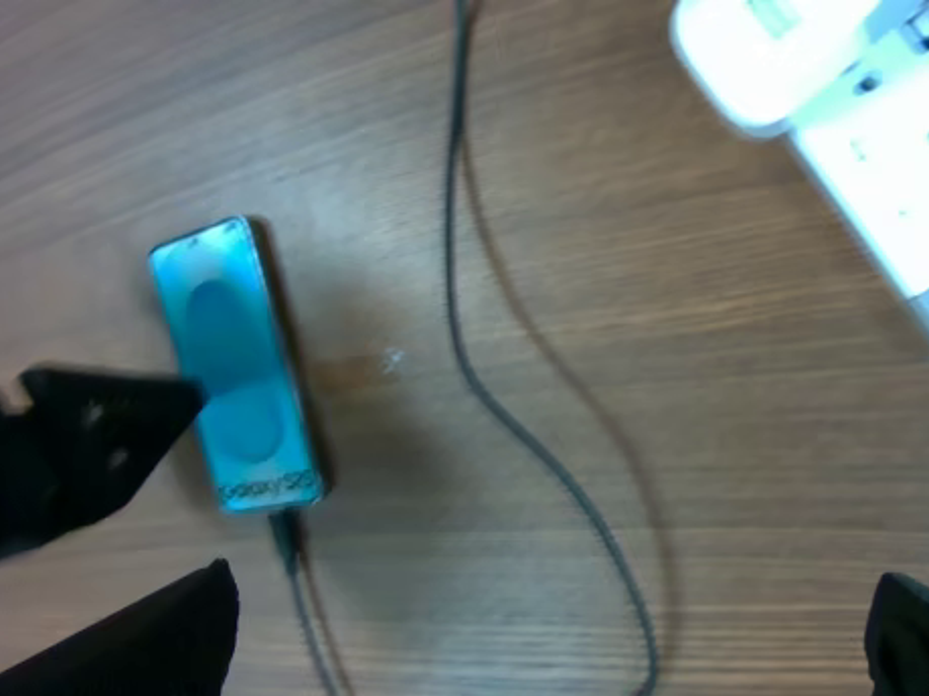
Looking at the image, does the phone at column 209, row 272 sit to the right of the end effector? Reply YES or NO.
NO
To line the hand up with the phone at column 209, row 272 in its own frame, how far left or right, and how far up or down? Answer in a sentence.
The gripper should go 17.1 cm to the left and 2.3 cm down.
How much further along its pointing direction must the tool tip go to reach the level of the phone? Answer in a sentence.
Along where the gripper points, the separation between its tips and the phone is 24.0 cm.
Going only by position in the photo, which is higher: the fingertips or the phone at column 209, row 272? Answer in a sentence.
The phone at column 209, row 272 is higher in the photo.
